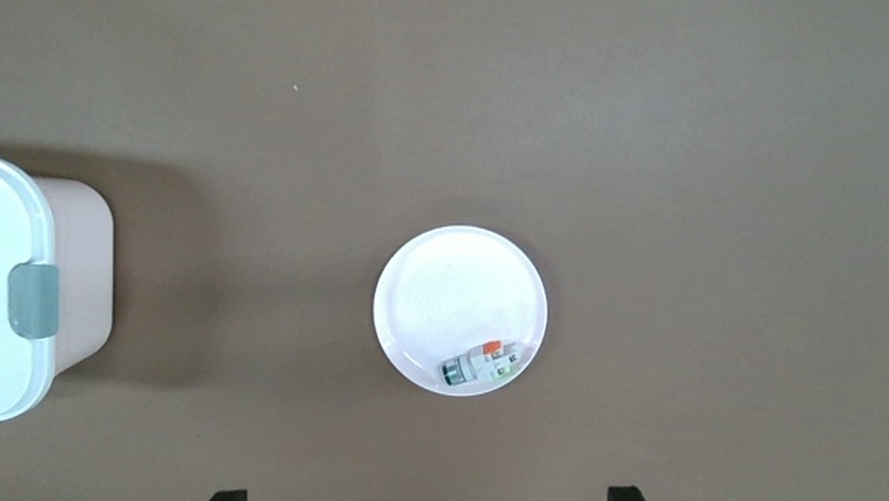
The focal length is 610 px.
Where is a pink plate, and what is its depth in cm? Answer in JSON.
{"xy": [461, 284], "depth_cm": 65.6}
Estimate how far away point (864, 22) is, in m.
0.601
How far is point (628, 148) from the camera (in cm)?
63.0
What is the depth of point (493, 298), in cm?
65.7
